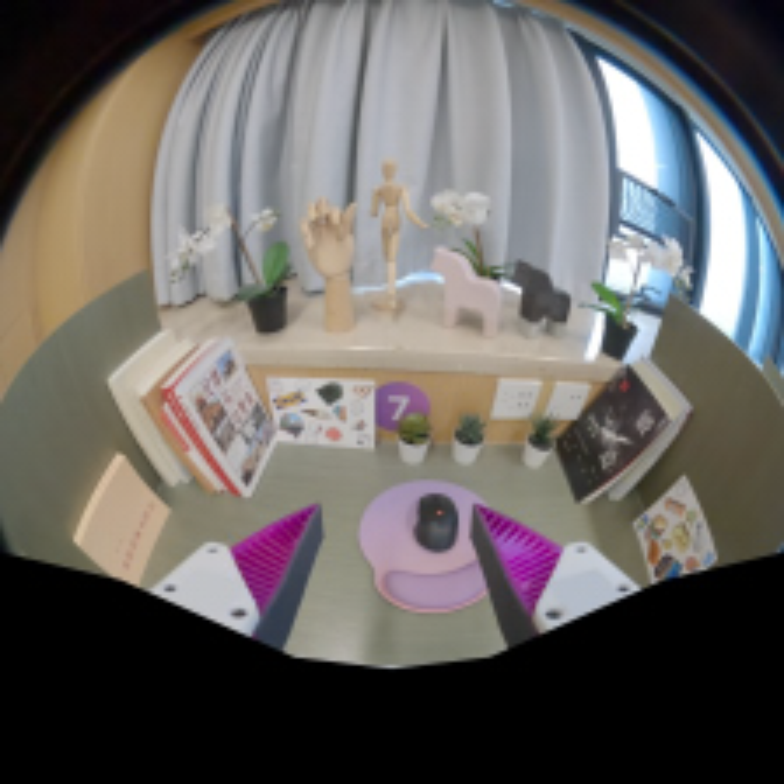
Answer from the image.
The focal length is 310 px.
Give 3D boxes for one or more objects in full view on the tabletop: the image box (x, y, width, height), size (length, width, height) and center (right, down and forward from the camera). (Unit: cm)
- small potted plant: [399, 413, 31, 53]; [5.7, 4.0, 9.3]; [4.2, 9.4, 56.8] cm
- small potted plant: [452, 413, 34, 53]; [6.1, 3.7, 9.5]; [14.2, 9.7, 56.6] cm

